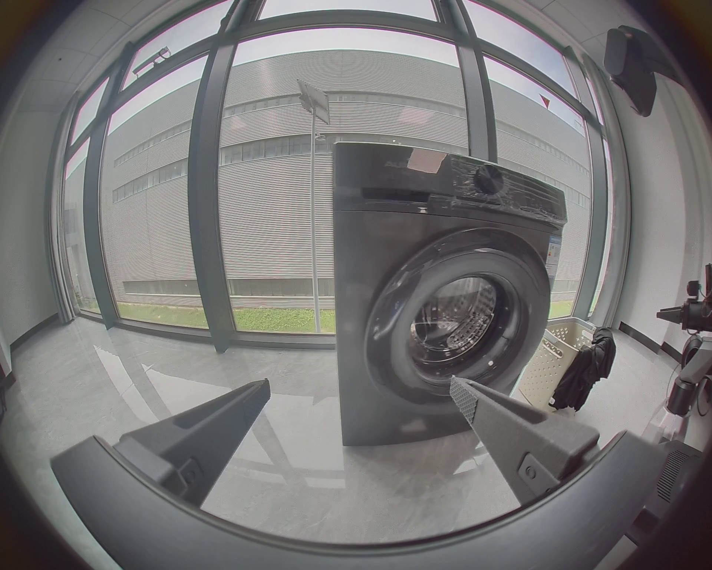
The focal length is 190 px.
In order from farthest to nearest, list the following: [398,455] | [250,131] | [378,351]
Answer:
[250,131]
[398,455]
[378,351]

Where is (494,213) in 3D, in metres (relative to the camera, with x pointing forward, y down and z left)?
(0.315, -0.139, -0.274)

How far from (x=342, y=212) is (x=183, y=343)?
1.45 metres

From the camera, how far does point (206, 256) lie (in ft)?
2.80

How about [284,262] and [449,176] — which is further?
[284,262]

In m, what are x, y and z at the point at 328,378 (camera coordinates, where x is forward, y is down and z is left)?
(0.868, 0.454, 0.132)

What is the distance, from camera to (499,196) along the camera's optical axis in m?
0.30

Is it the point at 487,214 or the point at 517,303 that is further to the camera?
the point at 517,303

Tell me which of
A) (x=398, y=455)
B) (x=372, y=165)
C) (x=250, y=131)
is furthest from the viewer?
(x=250, y=131)

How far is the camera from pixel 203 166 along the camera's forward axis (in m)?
0.72

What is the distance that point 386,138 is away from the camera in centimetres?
83.0

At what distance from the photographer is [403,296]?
33.5 cm

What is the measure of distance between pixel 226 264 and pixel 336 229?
3.230 ft

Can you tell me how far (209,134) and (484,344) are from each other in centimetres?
150.5

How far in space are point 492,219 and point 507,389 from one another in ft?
1.81

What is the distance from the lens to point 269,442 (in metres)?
0.53

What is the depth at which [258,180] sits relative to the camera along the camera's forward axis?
0.88 metres

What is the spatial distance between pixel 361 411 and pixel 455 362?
0.30m

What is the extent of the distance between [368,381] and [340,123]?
1.11 metres

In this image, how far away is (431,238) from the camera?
332 mm

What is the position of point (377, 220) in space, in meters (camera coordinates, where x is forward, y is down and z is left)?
(0.321, -0.110, -0.038)

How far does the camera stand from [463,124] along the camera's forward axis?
0.80m
